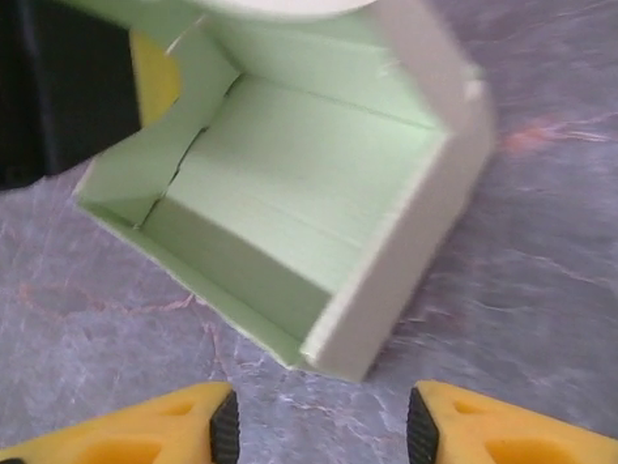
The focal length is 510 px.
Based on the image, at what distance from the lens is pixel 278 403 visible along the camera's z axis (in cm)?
18.9

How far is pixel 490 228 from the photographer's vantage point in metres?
0.18

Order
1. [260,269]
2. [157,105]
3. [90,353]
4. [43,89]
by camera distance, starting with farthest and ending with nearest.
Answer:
[90,353], [260,269], [157,105], [43,89]

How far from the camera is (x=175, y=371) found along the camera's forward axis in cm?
21.7

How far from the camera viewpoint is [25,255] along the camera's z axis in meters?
0.30

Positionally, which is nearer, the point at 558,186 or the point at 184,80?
the point at 558,186

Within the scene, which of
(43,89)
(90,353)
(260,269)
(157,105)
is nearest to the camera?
(43,89)

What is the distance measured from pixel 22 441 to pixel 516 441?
247mm

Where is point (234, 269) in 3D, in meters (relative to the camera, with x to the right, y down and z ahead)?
(-0.032, 0.016, 0.224)

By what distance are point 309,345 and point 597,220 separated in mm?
101

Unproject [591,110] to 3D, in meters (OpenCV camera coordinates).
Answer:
(0.100, -0.043, 0.176)

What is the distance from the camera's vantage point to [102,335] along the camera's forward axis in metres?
0.25

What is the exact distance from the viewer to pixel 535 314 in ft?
0.53

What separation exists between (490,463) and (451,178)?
0.382 ft

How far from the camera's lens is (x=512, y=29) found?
0.20 m

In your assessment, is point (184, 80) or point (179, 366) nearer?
point (179, 366)

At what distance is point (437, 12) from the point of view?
0.23m

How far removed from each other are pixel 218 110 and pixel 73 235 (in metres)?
0.11

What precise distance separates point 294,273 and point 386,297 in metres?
0.05

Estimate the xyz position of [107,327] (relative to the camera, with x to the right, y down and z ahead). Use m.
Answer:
(-0.096, 0.045, 0.246)

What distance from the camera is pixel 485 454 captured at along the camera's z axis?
66 mm

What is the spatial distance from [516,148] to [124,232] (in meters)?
0.18
